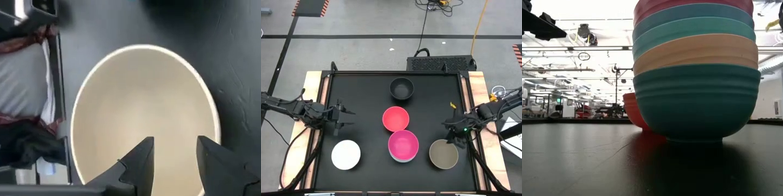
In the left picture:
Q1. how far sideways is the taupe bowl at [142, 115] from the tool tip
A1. 26 millimetres to the left

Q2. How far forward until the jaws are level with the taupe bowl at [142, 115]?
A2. 115 millimetres

